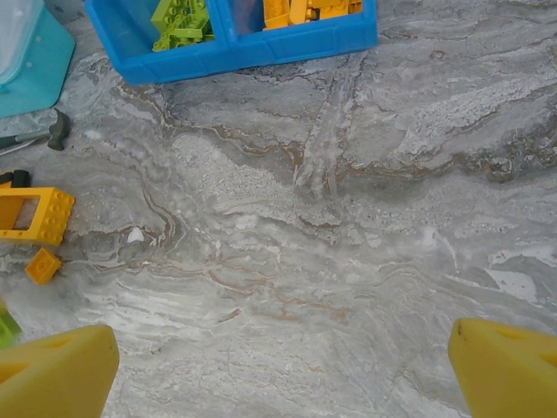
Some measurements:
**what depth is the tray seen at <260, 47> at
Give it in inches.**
Along the camera's viewing axis, the tray seen at <260, 47> is 14 inches out.

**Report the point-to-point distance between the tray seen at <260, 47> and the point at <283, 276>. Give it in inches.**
The tray seen at <260, 47> and the point at <283, 276> sit about 9 inches from each other.

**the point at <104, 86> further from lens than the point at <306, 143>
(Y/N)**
Y

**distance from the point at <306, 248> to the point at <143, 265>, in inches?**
Taking depth into account, the point at <306, 248> and the point at <143, 265> are 7 inches apart.

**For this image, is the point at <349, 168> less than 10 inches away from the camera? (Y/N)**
N

